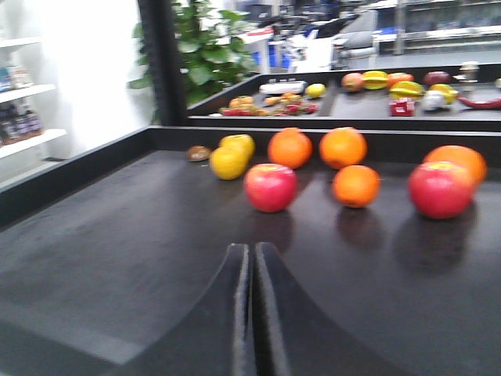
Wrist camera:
### Can you tell whether the yellow fruit at pixel (228, 160) is broader than 20 centimeters?
nope

### Determine the physical width of the apple at pixel (270, 183). Use cm.
9.4 centimeters

### how far is it the orange at pixel (343, 146) to the apple at pixel (270, 183)
Use cm.
23.1 centimeters

### the apple at pixel (270, 183) vs the yellow fruit at pixel (228, 160), which is further away
the yellow fruit

